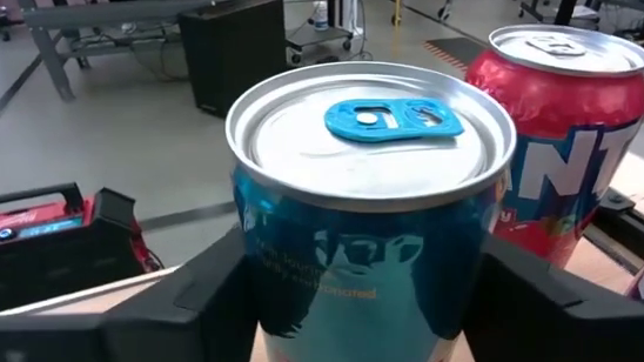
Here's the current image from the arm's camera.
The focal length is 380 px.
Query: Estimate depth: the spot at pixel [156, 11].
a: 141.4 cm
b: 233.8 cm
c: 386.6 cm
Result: b
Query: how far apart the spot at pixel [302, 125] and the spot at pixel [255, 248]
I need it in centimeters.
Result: 2.6 cm.
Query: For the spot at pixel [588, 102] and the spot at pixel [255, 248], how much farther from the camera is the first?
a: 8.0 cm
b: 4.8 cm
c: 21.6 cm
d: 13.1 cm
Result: b
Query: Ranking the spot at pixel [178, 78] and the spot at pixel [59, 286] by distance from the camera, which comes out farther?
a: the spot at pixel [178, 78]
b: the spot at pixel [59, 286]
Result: a
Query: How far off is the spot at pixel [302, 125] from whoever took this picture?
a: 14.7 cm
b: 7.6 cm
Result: b
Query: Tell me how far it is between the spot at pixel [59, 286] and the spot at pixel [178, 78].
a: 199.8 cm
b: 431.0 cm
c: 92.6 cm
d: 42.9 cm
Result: a
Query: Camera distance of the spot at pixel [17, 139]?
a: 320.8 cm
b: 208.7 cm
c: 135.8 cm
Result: b
